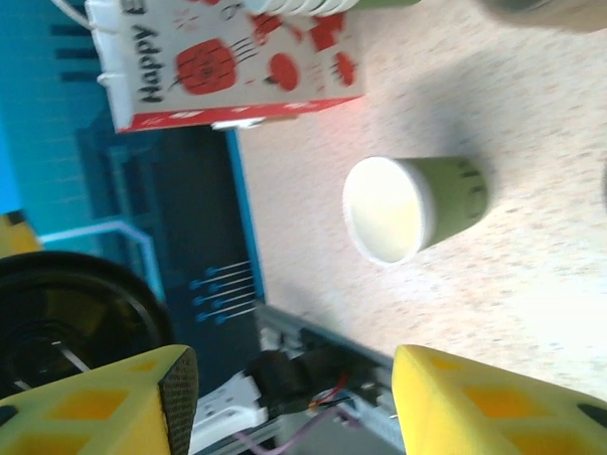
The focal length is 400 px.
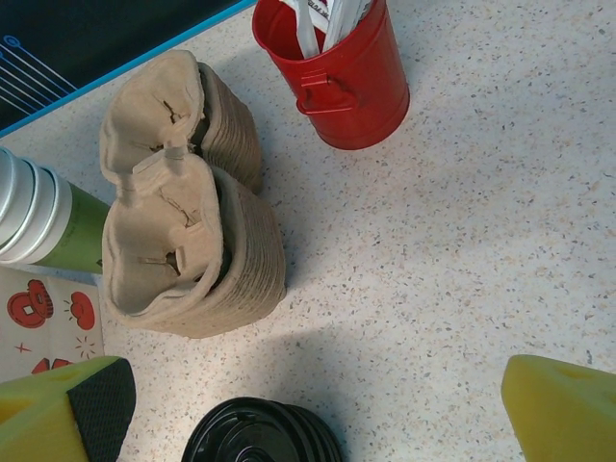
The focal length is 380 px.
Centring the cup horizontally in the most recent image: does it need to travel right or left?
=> right
